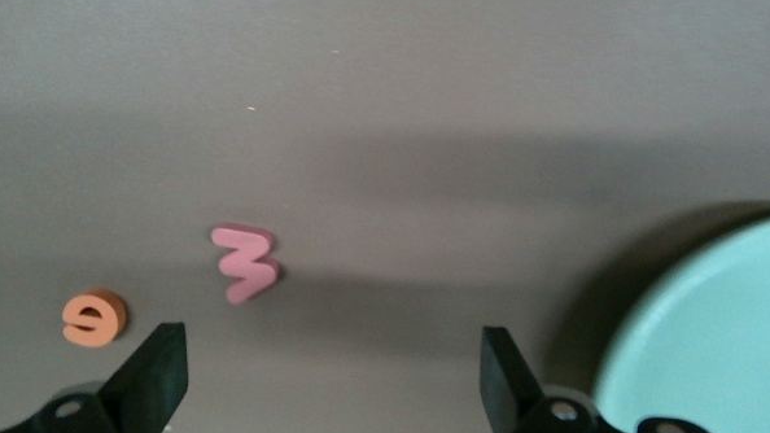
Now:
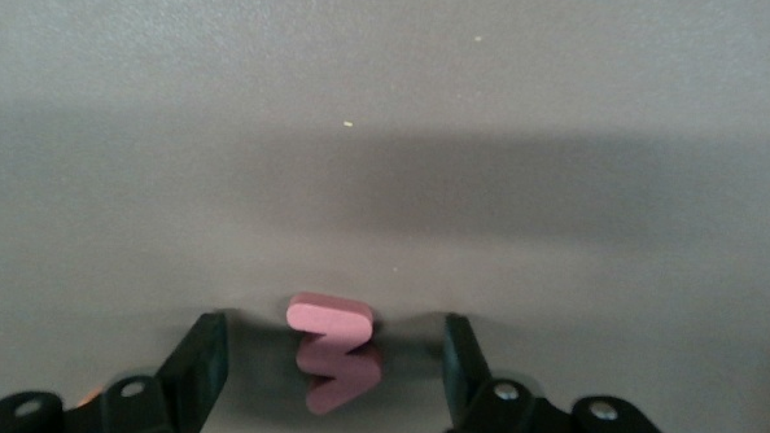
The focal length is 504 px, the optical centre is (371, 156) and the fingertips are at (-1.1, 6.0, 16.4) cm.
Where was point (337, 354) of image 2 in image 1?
[247, 262]
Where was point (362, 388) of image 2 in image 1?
[263, 284]
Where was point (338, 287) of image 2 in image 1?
[248, 218]
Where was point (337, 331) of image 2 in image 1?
[246, 247]
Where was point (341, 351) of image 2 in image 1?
[249, 260]
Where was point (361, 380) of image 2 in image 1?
[262, 279]
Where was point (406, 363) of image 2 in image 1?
[295, 268]
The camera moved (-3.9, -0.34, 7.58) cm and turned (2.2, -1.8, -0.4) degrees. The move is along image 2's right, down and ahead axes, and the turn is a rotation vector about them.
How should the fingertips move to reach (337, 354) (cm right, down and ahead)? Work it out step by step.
In image 1: (247, 262)
Lens distortion: small
Corrected for the turn = (247, 262) rotated by (-2.2, 1.8, 0.4) degrees = (262, 281)
Disparity in x = 262 - 337 = -75 px
Pixels from centre = 262 - 371 = -109 px
Depth = (focal length * move right - pixels from centre * move ahead) / disparity = (504 * (-3.9) - (-109) * 7.58) / (-75) = (-1965.6 - (-826.22)) / (-75) = -1139.38 / (-75) = 15.2 cm
Right of the camera = (x - centre x) * depth / focal length = (337 - 371) * 15.2 / 504 = -1.0 cm
Down from the camera = (y - centre y) * depth / focal length = (354 - 156) * 15.2 / 504 = 6.0 cm
From the fingertips = (right, down, depth) - fingertips = (-1.0, 6.0, 15.2) - (-1.1, 6.0, 16.4) = (0.1, 0.0, -1.2) cm
Would closing now pinch that exact spot? yes
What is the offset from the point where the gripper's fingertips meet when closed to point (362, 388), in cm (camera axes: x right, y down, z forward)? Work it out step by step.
In image 1: (263, 284)
Lens distortion: small
Corrected for the turn = (263, 284) rotated by (-2.2, 1.8, 0.4) degrees = (277, 303)
Disparity in x = 277 - 362 = -85 px
Pixels from centre = 277 - 371 = -94 px
Depth = (focal length * move right - pixels from centre * move ahead) / disparity = (504 * (-3.9) - (-94) * 7.58) / (-85) = (-1965.6 - (-712.52)) / (-85) = -1253.08 / (-85) = 14.7 cm
Right of the camera = (x - centre x) * depth / focal length = (362 - 371) * 14.7 / 504 = -0.3 cm
Down from the camera = (y - centre y) * depth / focal length = (388 - 156) * 14.7 / 504 = 6.8 cm
From the fingertips = (right, down, depth) - fingertips = (-0.3, 6.8, 14.7) - (-1.1, 6.0, 16.4) = (0.8, 0.8, -1.7) cm
Would closing now pinch that exact spot? yes
